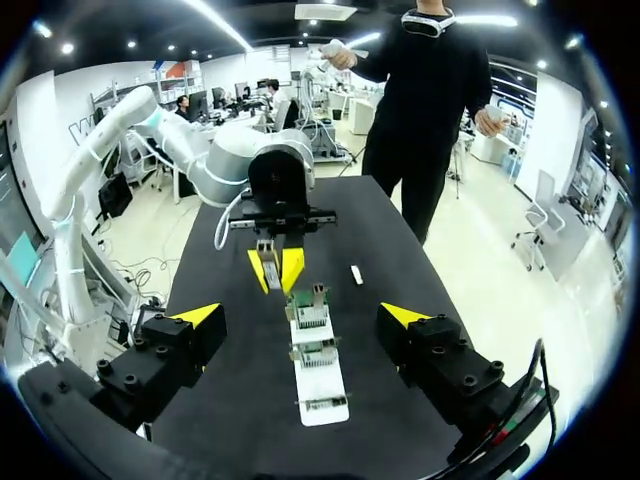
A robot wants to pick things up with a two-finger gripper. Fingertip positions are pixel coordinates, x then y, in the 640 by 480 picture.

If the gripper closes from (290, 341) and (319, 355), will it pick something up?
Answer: No

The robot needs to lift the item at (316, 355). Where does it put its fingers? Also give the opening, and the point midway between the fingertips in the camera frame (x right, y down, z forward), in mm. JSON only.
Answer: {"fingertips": [[296, 366], [332, 329]], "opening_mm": 72, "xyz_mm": [10, 149, 248]}

